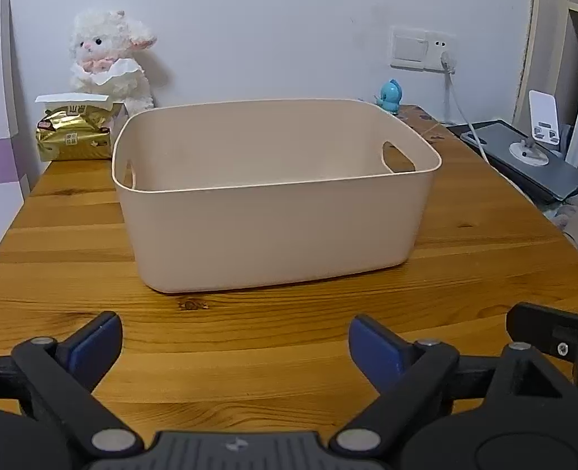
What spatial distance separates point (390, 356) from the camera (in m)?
0.112

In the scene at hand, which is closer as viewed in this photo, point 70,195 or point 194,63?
point 70,195

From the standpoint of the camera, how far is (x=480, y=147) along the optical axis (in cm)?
77.4

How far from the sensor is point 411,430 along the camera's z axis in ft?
0.233

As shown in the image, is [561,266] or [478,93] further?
[478,93]

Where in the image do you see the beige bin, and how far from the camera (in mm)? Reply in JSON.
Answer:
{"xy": [276, 212], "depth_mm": 325}

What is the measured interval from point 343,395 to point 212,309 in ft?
0.457

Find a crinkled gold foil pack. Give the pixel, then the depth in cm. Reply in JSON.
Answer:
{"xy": [72, 137], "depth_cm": 56.6}

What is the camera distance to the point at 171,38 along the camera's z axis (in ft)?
2.353

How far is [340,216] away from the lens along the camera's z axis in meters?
0.345

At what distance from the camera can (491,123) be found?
935mm

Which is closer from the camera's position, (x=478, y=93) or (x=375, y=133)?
(x=375, y=133)

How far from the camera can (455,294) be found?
0.395 metres

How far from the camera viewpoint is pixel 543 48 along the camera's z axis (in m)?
0.846

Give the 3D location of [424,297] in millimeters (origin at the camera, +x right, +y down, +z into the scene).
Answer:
(134, 61, 391)

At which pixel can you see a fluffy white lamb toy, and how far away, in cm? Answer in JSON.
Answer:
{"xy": [111, 58], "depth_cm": 61.6}

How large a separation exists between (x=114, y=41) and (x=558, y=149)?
1.033 m

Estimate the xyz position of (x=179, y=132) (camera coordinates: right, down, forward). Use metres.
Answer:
(-0.126, -0.119, 0.465)

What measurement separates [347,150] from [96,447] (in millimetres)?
501

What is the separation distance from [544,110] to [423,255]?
1.802 ft
